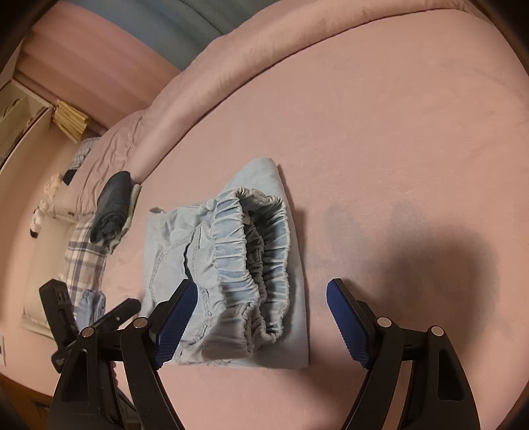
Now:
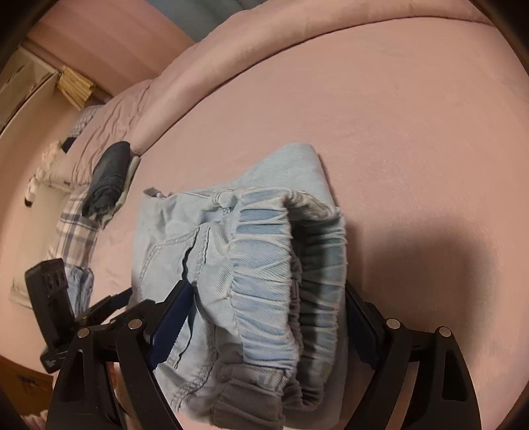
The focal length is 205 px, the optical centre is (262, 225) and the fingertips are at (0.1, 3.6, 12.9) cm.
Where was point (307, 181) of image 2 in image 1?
[266, 184]
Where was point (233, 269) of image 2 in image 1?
[214, 242]
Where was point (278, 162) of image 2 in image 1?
[246, 174]
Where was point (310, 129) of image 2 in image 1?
[274, 146]
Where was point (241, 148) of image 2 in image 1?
[225, 167]
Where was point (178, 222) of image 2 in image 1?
[180, 229]
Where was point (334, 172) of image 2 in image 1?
[289, 176]
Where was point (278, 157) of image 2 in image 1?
[246, 170]
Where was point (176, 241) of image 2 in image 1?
[179, 244]
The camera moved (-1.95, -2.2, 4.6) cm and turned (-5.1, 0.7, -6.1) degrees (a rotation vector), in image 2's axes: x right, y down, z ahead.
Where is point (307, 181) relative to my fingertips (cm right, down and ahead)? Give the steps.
Same point in image 1: (266, 184)
Lens distortion: small
Corrected for the turn = (266, 184) rotated by (5.1, -0.7, 6.1) degrees = (269, 165)
Disparity in x = 269 - 307 = -38 px
Pixels from centre = 269 - 262 = 7 px
Depth = (focal length * move right - pixels from centre * move ahead) / disparity = (205 * (-1.95) - 7 * 4.6) / (-38) = (-399.75 - 32.2) / (-38) = -431.95 / (-38) = 11.4 cm
Right of the camera = (x - centre x) * depth / focal length = (307 - 262) * 11.4 / 205 = 2.5 cm
Down from the camera = (y - centre y) * depth / focal length = (181 - 225) * 11.4 / 205 = -2.4 cm
Offset = (right, down, depth) - fingertips = (2.5, -2.4, 11.4) - (0.1, 3.6, 12.9) = (2.4, -6.0, -1.5) cm
Would closing now pinch that exact spot? no
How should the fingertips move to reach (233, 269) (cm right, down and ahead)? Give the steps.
Same point in image 1: (214, 242)
Lens distortion: small
Corrected for the turn = (214, 242) rotated by (5.1, -0.7, 6.1) degrees = (211, 218)
Disparity in y = 218 - 269 = -51 px
Pixels from centre = 218 - 225 = -7 px
Depth = (focal length * move down - pixels from centre * move ahead) / disparity = (205 * (-2.2) - (-7) * 4.6) / (-51) = (-451 - (-32.2)) / (-51) = -418.8 / (-51) = 8.2 cm
Right of the camera = (x - centre x) * depth / focal length = (233 - 262) * 8.2 / 205 = -1.2 cm
Down from the camera = (y - centre y) * depth / focal length = (269 - 225) * 8.2 / 205 = 1.8 cm
Offset = (right, down, depth) - fingertips = (-1.2, 1.8, 8.2) - (0.1, 3.6, 12.9) = (-1.3, -1.8, -4.7) cm
Would closing now pinch that exact spot? no
